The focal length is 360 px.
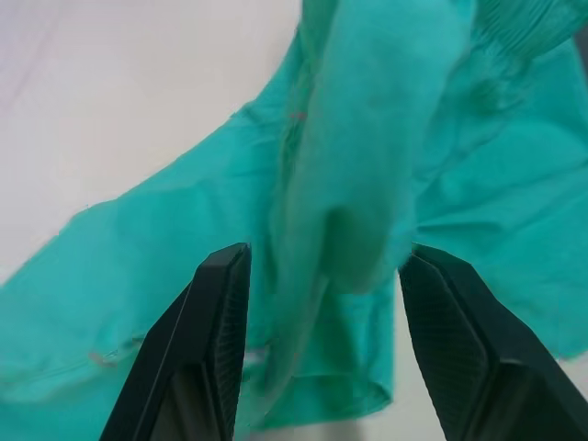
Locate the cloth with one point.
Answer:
[358,185]

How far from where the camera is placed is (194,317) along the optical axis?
0.067 metres

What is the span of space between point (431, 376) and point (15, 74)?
382 millimetres

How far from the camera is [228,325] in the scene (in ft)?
0.236

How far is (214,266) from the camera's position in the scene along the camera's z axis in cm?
7.9

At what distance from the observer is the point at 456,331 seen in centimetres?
6.8

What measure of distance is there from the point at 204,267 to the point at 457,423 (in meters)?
0.059

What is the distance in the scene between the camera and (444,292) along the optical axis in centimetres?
7.2

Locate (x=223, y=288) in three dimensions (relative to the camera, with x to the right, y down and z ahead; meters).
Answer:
(-0.015, 0.014, 0.074)

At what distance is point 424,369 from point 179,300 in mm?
55

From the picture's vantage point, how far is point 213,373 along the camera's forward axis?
63 millimetres

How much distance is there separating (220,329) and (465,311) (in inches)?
1.78

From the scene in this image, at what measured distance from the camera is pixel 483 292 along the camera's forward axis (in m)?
0.070

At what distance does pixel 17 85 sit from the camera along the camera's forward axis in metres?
0.292

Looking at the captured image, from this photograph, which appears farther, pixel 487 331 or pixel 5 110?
pixel 5 110

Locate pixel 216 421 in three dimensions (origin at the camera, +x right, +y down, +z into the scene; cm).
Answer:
(-1.5, 3.8, 6.7)
